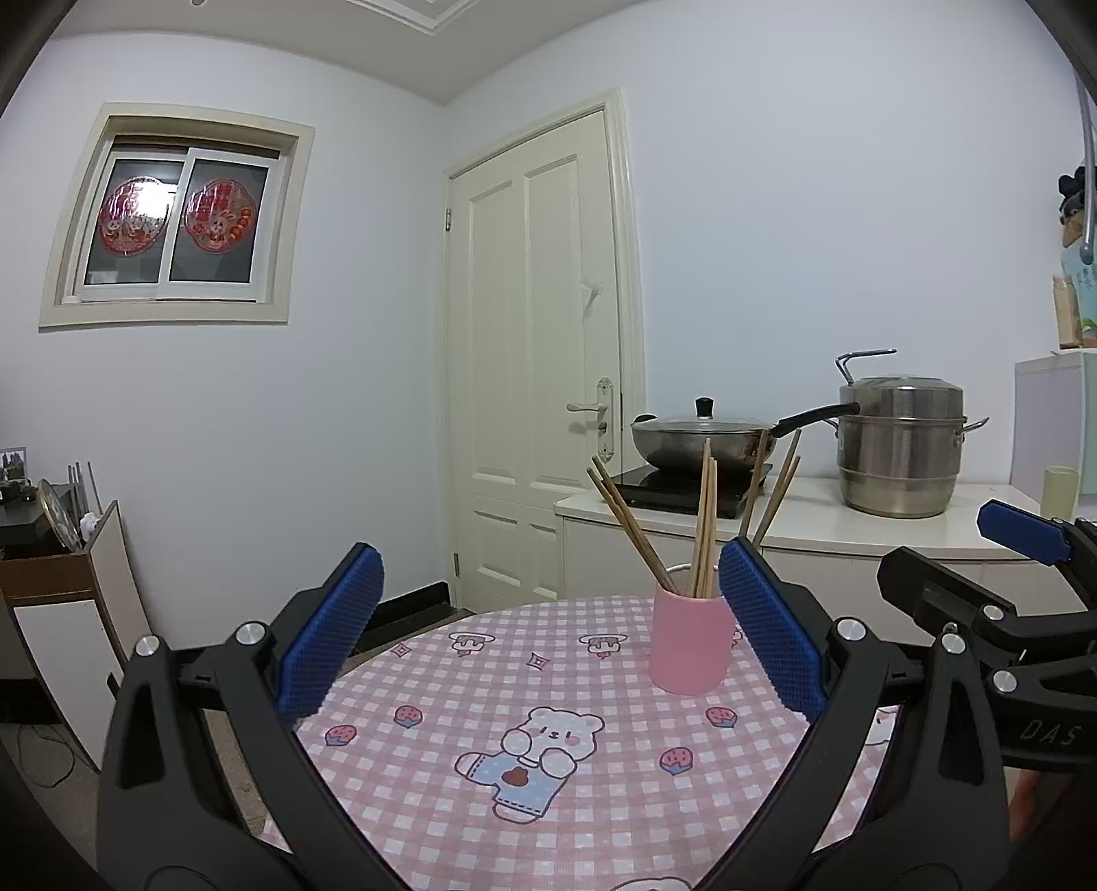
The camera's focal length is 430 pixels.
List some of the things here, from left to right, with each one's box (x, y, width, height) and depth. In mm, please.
1. white door: [447, 111, 176, 501], 1450 mm
2. white cabinet: [556, 480, 527, 164], 487 mm
3. wooden chopstick: [587, 456, 92, 138], 332 mm
4. black induction cooker: [613, 463, 159, 56], 755 mm
5. pink cup: [649, 567, 87, 129], 316 mm

